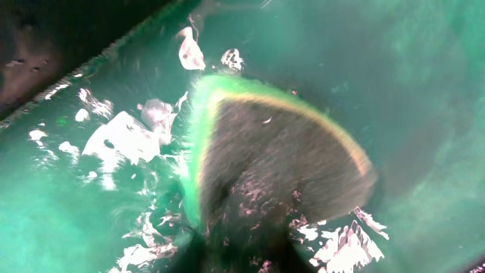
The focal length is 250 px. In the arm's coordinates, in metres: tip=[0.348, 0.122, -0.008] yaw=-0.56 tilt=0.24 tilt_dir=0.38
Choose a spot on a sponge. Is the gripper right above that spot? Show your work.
Sponge: at (278, 164)
Going straight down, the gripper lands at: (240, 223)
Gap right in the picture ≈ 0.011 m
Gap up in the picture ≈ 0.027 m
Picture right, in the arm's axes = (cos(yaw), sin(yaw)) = (cos(-0.56), sin(-0.56)) = (0.847, -0.531)
Picture up, in the arm's axes = (-sin(yaw), cos(yaw)) = (0.531, 0.847)
Move = gap right · picture right + gap up · picture up = 0.011 · (0.847, -0.531) + 0.027 · (0.531, 0.847) = (0.024, 0.017) m
Target = tip + move = (0.348, 0.122) + (0.024, 0.017) = (0.372, 0.139) m
Length of the move = √(0.024² + 0.017²) = 0.029 m
Lined up (within 0.02 m)? 0.029 ≥ 0.02, so no
